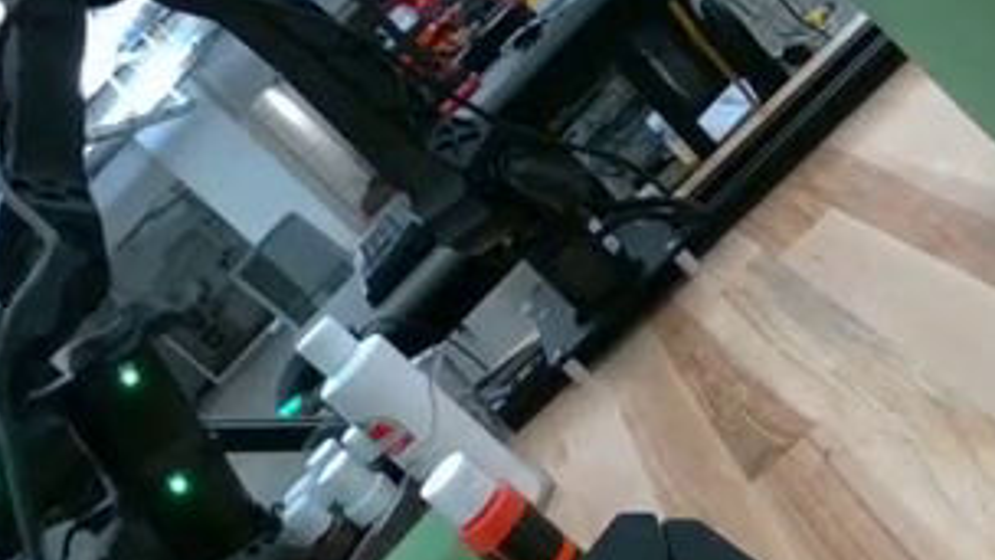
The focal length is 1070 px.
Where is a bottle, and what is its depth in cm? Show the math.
Pixel: (384, 394)
Edges: (391, 453), (442, 394)
Size in pixels = √((442 - 391)² + (453 - 394)²) = 78 px
Real size ≈ 4.4 cm
Distance = focal length · real size / size in pixels = 1070 · 4.4 / 78 = 60.4 cm
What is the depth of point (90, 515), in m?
0.529
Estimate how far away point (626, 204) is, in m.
0.769
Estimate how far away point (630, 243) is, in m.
0.775
